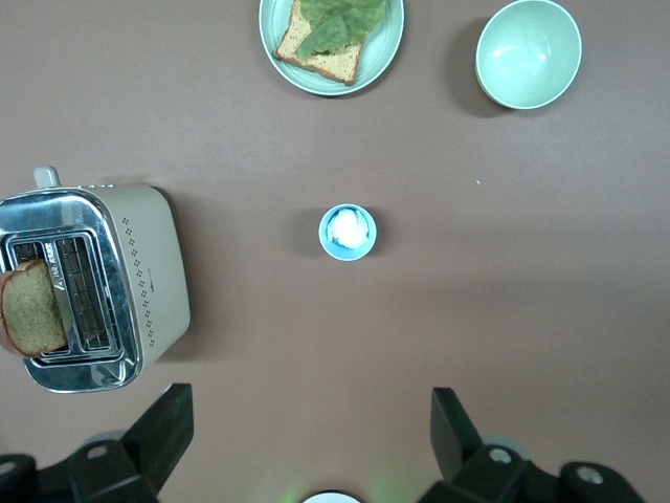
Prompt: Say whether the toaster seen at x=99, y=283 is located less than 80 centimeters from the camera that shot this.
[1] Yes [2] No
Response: 1

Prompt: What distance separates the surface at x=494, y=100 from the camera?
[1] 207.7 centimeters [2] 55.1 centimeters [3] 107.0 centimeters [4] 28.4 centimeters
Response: 2

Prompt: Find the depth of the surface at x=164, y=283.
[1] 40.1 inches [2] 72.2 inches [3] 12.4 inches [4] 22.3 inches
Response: 4

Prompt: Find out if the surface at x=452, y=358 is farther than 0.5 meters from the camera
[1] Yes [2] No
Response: 1

